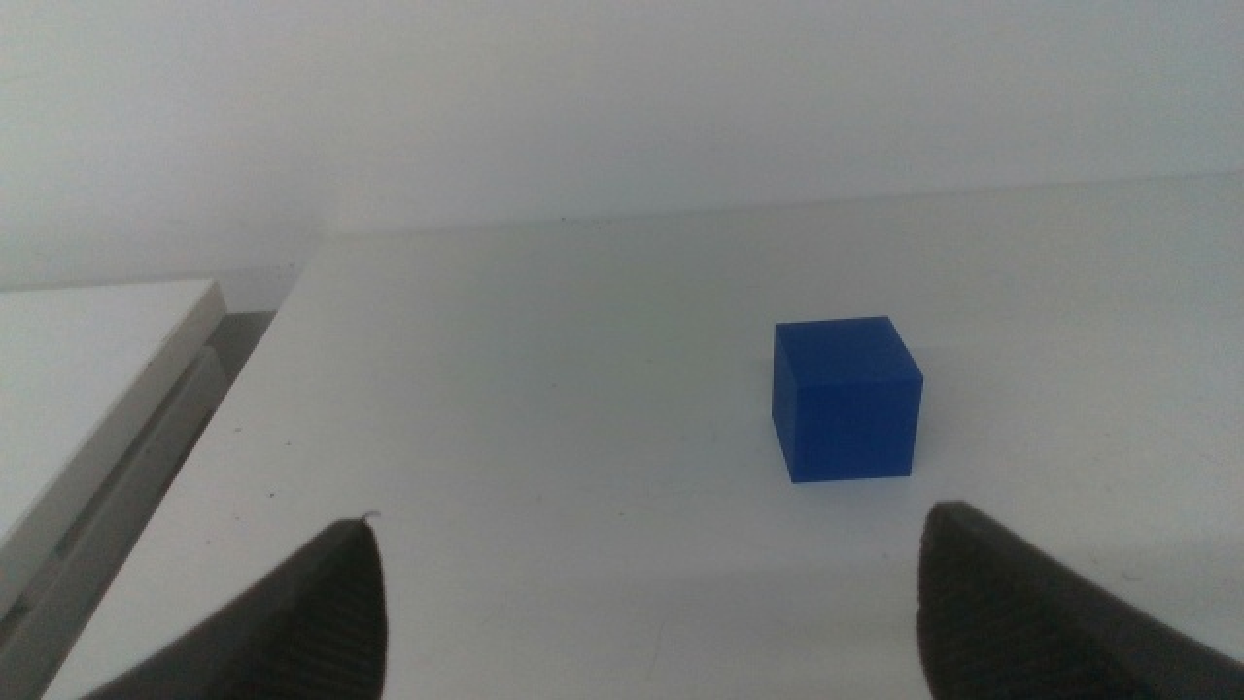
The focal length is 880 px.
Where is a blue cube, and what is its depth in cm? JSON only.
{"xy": [848, 380], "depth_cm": 34.8}
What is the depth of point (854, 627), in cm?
30.7
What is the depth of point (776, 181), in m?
0.611
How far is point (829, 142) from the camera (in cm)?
59.8
